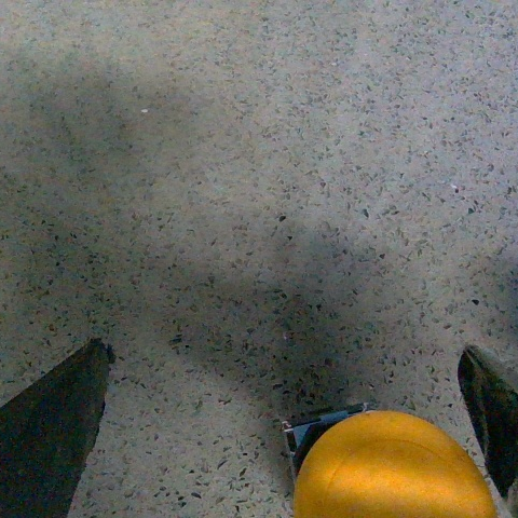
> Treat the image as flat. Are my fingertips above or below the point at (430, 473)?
Above
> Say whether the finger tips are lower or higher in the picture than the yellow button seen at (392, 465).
Higher
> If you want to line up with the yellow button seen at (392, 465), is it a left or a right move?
Right
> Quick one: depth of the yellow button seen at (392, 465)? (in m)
Roughly 0.080 m
